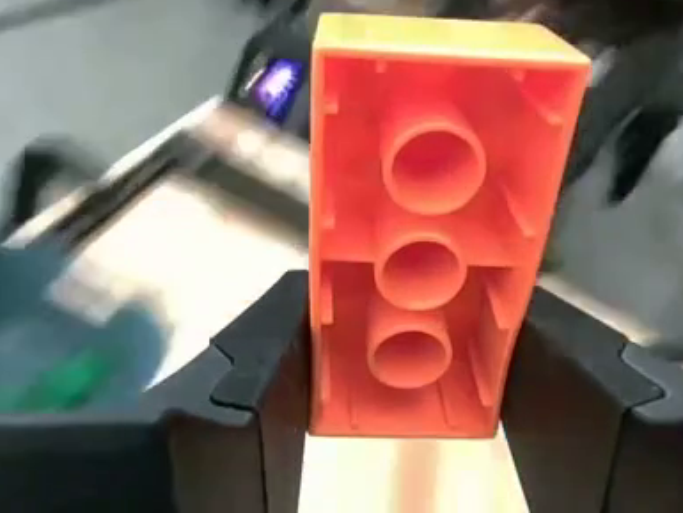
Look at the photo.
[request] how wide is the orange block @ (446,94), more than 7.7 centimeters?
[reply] no
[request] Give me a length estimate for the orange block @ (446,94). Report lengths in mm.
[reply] About 66 millimeters.
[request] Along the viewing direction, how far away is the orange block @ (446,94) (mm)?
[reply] Its depth is about 75 millimeters.
